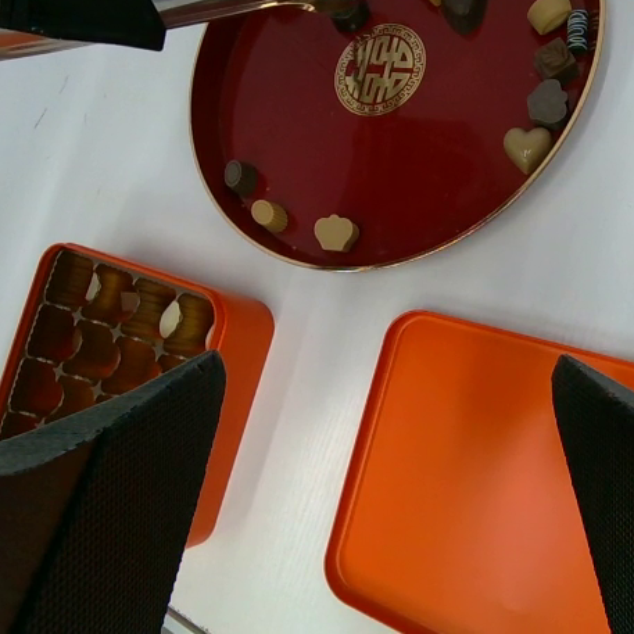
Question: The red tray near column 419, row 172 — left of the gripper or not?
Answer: no

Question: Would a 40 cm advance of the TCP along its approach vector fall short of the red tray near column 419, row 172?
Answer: no

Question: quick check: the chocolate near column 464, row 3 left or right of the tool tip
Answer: right

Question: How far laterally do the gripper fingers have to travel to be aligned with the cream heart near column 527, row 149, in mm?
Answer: Maybe 80 mm right.

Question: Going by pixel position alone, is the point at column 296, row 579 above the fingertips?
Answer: No.

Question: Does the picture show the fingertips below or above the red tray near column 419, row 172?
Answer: In the picture, the fingertips are below the red tray near column 419, row 172.

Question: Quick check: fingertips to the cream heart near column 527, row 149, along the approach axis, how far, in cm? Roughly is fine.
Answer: Around 19 cm to go.

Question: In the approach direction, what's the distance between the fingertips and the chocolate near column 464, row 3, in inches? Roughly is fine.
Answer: The chocolate near column 464, row 3 is 11 in ahead.

